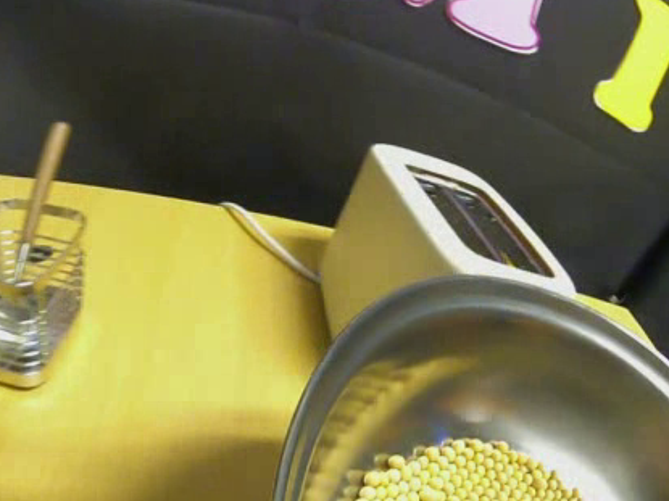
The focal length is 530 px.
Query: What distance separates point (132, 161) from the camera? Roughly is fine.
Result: Approx. 635 mm.
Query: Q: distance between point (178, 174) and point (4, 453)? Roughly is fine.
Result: Approx. 491 mm.
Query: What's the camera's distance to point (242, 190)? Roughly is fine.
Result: Approx. 702 mm.
